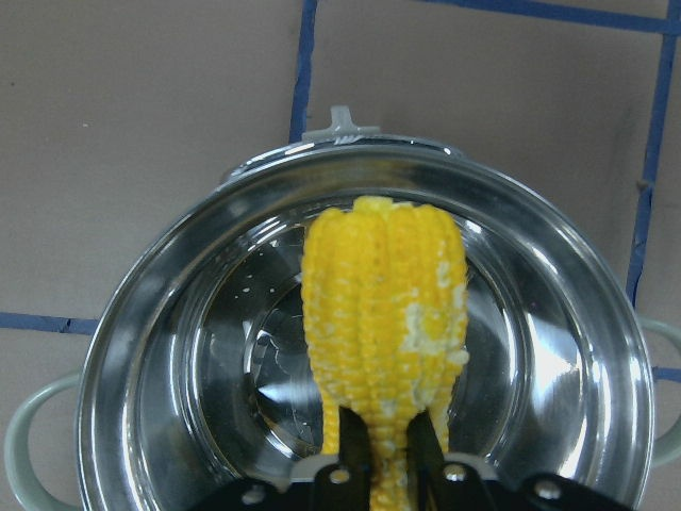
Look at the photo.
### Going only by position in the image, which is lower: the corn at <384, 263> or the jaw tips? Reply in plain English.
The jaw tips are lower in the image.

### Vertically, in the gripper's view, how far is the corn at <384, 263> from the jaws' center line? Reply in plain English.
It's 5.7 centimeters up.

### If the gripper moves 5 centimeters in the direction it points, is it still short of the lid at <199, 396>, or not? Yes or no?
yes

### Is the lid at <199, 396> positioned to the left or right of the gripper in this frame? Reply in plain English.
Going by the photo, left.

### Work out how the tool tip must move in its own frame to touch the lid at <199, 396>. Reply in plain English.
It's 9.1 centimeters left, 3.0 centimeters down and 10.7 centimeters forward in the gripper's frame.

